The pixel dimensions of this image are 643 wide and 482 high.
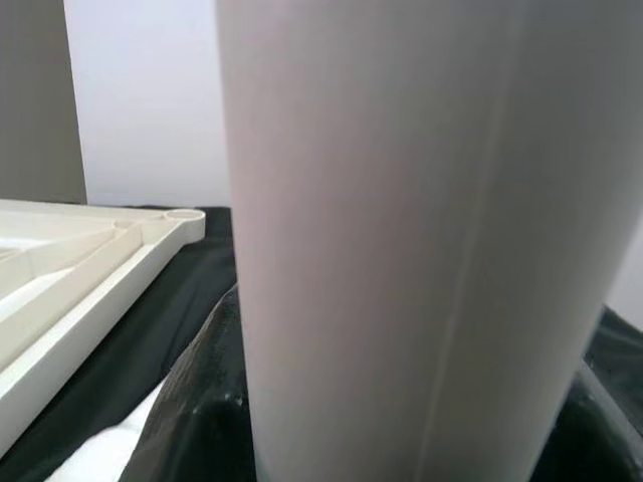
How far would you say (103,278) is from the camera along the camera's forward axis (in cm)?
35.5

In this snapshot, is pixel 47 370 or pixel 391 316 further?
pixel 47 370

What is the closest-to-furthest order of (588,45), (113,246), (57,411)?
(588,45) → (57,411) → (113,246)

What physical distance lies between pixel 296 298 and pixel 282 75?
0.03 meters

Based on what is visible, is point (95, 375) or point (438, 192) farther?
point (95, 375)

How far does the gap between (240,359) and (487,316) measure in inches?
1.44

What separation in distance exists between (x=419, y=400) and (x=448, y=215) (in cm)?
2.6

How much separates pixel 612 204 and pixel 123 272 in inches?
15.50

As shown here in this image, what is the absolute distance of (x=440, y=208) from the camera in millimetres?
43

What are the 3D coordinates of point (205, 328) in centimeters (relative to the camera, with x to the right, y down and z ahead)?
(-2.0, 1.6, 7.0)

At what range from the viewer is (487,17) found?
3.7cm

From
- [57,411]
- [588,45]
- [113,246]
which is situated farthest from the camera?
[113,246]

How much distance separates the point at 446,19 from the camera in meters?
0.04

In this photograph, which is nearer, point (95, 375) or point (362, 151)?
point (362, 151)

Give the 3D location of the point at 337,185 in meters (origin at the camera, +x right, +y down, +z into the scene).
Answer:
(0.002, -0.006, 0.044)

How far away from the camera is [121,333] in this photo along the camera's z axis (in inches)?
11.83

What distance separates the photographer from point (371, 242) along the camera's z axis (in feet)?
0.15

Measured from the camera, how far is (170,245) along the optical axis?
1.460ft

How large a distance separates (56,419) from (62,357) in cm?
4.9

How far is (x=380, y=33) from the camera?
1.51 inches

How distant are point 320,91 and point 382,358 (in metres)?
0.03

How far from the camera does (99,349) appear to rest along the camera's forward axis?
11.05 inches

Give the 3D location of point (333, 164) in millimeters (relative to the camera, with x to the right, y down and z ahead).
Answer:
(1, -8, 44)
